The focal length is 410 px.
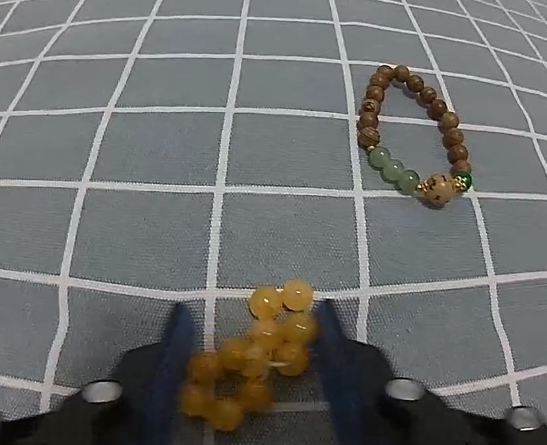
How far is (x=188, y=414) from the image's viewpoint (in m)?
0.102

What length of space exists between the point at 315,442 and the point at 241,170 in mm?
94

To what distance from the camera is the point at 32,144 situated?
144 mm

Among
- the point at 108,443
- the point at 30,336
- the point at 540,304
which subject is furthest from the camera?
the point at 540,304

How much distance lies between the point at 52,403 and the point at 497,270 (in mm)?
156

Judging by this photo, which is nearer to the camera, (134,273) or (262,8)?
(134,273)

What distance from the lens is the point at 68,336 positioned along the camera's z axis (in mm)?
110

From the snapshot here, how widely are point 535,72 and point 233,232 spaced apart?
0.219 metres

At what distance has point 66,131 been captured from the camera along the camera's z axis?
149 millimetres

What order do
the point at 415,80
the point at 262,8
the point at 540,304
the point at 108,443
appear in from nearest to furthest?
the point at 108,443 < the point at 540,304 < the point at 415,80 < the point at 262,8

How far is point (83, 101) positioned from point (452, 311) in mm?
167

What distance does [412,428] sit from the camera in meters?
0.066

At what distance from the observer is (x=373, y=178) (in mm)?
150

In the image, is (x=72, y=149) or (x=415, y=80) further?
(x=415, y=80)

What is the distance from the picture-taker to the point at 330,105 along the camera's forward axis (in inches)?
6.58

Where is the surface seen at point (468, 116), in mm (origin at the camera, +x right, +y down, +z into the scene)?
(94, -50, 175)

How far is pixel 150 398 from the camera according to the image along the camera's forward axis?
0.244 feet

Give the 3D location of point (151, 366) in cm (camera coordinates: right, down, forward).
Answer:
(-2.7, 3.2, 8.4)

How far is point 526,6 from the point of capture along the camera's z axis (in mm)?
272

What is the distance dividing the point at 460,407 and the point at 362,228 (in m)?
0.069

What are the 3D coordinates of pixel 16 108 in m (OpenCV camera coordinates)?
(-0.115, -0.052, 0.153)

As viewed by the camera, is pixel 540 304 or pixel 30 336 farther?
pixel 540 304

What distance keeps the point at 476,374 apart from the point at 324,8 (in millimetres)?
200
